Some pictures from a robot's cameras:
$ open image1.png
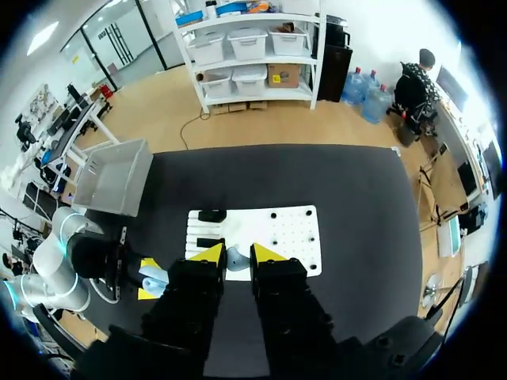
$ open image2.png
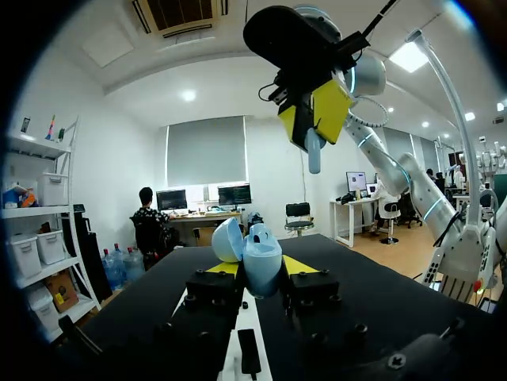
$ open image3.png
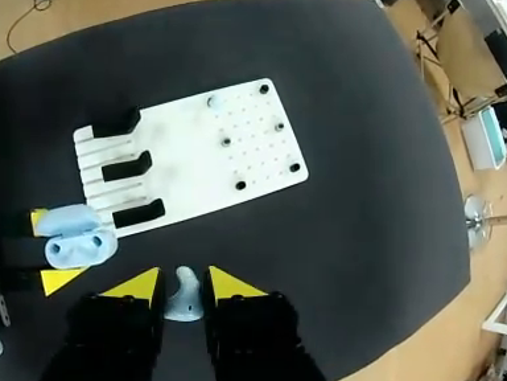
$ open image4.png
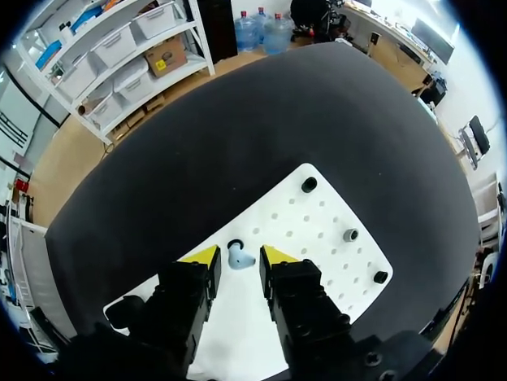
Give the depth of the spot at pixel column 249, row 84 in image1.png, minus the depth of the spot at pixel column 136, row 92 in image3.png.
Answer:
98.9 cm
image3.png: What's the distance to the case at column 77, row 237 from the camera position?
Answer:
15.5 cm
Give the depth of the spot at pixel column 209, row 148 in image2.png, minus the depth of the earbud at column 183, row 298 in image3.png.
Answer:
278.0 cm
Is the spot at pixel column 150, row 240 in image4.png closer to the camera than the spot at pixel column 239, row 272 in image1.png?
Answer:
yes
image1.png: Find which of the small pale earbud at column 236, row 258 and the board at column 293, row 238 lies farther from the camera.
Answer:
the board
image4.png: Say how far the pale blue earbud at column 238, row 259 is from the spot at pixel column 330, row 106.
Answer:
20.5 cm
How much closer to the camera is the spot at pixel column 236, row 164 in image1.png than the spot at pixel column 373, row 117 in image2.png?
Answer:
237.0 cm
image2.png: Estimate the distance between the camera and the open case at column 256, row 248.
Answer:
10.0 cm
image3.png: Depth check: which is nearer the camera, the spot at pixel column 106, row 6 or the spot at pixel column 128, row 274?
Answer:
the spot at pixel column 128, row 274
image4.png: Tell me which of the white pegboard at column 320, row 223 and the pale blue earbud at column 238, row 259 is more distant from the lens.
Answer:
the white pegboard
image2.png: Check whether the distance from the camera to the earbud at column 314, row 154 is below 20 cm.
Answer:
yes
